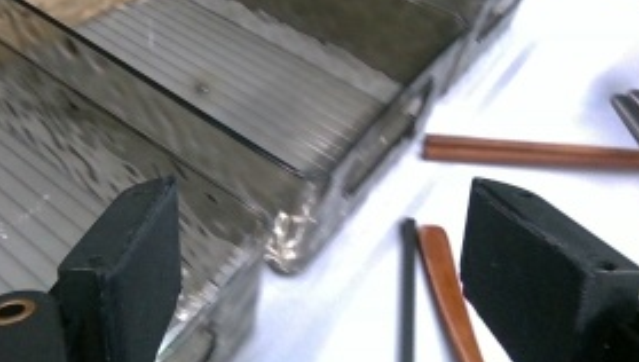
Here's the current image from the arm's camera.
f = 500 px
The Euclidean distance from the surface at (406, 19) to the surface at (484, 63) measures 10.9 centimeters.
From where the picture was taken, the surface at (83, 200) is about 24.9 centimeters away.
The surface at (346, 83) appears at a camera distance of 34.5 centimeters.
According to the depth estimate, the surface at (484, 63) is 38.9 centimeters from the camera.
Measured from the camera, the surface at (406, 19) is 30.7 centimeters away.
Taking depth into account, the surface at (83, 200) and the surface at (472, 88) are 27.0 centimeters apart.
